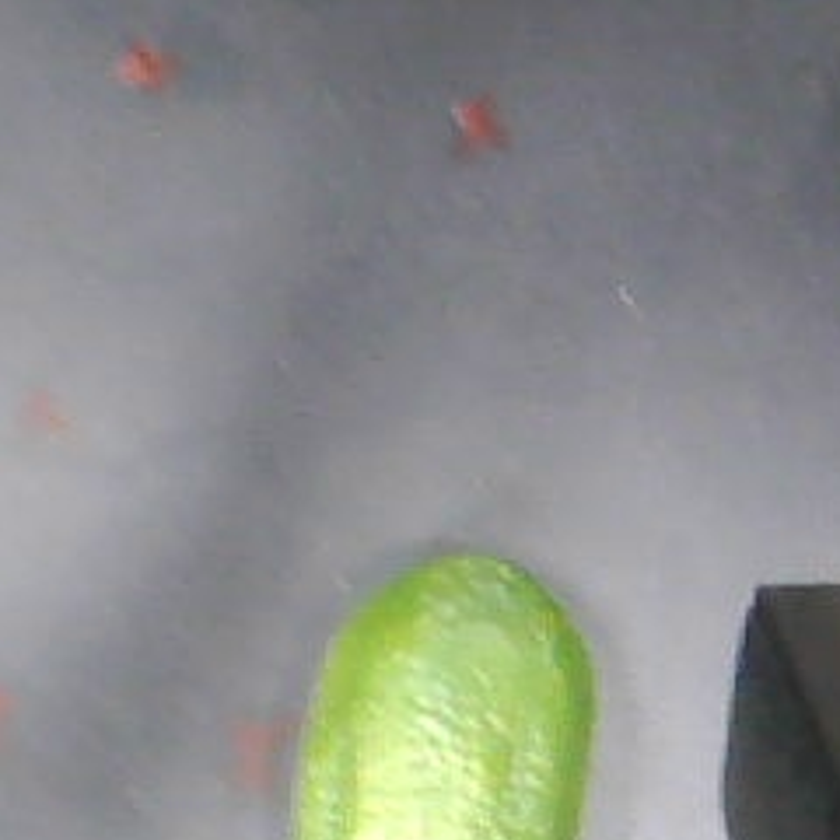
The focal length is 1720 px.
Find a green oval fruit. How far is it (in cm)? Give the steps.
Position in the image: (442, 761)
Endpoints: (298, 788), (580, 823)
Size in the image = √((580 - 298)² + (823 - 788)²) = 284 px
True size ≈ 4.8 cm
Distance from the camera = focal length × true size / size in the image = 1720 × 4.8 / 284 = 29.1 cm
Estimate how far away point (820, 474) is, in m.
0.34
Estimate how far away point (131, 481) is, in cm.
35.2
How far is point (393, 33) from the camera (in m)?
0.37
